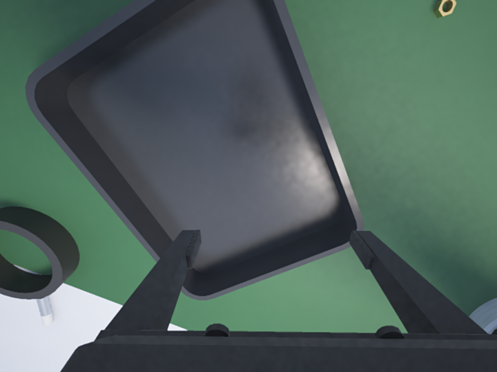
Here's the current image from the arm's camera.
Q: Please say whether the tray near (203,136) lies to the right of the robot's hand.
A) No
B) Yes
A: A
Q: How far left/right, up/down and in/out from the fingertips is the roll of tape near (48,242)?
A) 19 cm left; 7 cm up; 8 cm forward
B) 19 cm left; 7 cm down; 8 cm forward
C) 19 cm right; 7 cm up; 8 cm forward
D) 19 cm right; 7 cm down; 8 cm forward
A: B
Q: Do you know how far the fingertips are from the battery near (45,311)?
A) 31 cm
B) 17 cm
A: A
Q: From the wrist camera view, is the nut near (449,9) on the gripper's left side?
A) No
B) Yes
A: A
Q: hand lined up w/ the surface at (265,127) to within 1.3 cm?
A) No
B) Yes
A: A
Q: How far forward along the gripper's axis does the surface at (432,263) sit relative to the gripper's fingertips?
A) 11 cm
B) 5 cm
A: A
Q: Sideways, where's the surface at (432,263) compared to the fingertips?
A) 18 cm left
B) 18 cm right
A: B
